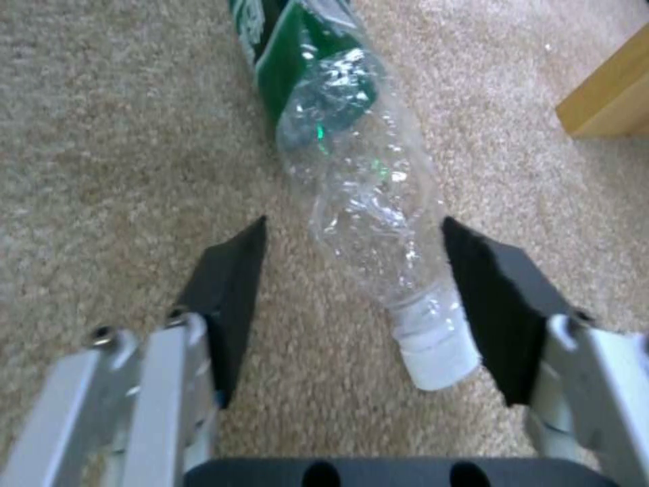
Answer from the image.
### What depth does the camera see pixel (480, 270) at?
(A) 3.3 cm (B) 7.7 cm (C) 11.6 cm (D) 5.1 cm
(C)

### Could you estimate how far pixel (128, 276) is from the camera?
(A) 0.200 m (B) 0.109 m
(B)

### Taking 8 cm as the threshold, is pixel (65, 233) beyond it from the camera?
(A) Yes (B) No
(A)

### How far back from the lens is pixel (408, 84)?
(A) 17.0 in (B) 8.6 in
(B)

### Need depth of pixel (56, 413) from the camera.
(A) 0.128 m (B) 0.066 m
(B)

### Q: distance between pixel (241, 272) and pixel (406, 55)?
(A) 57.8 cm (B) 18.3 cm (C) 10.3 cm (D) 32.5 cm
(B)

